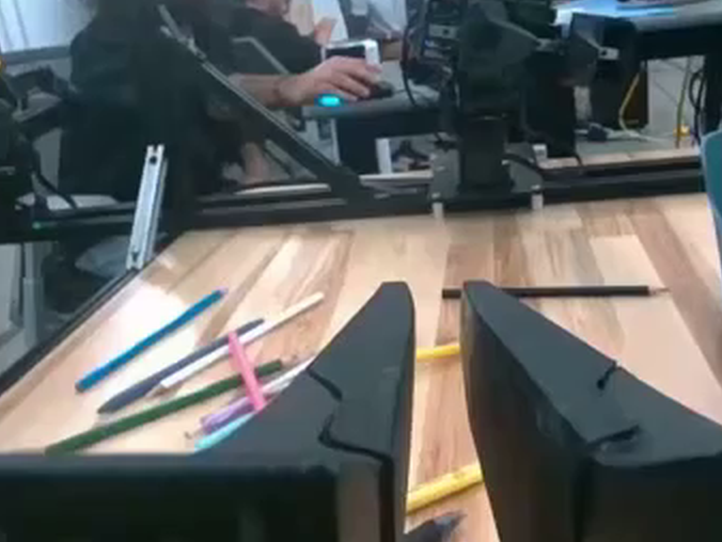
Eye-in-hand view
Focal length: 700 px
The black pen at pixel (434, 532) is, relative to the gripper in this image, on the right.
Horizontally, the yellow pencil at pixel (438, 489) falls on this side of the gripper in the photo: right
